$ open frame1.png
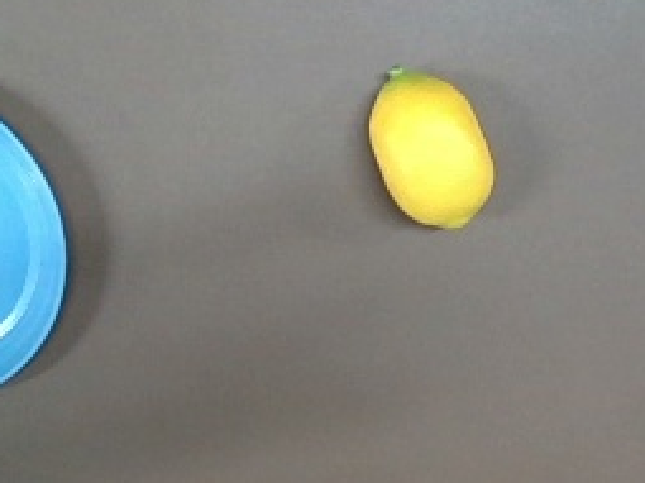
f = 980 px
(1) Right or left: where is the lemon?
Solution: Right.
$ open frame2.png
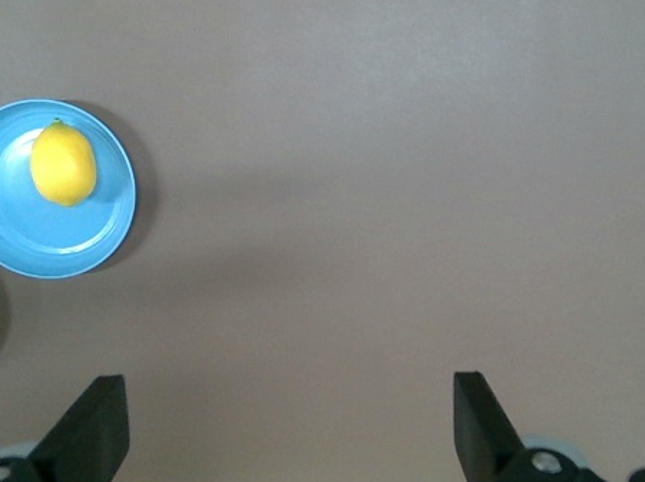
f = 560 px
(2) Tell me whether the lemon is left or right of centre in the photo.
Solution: Left.
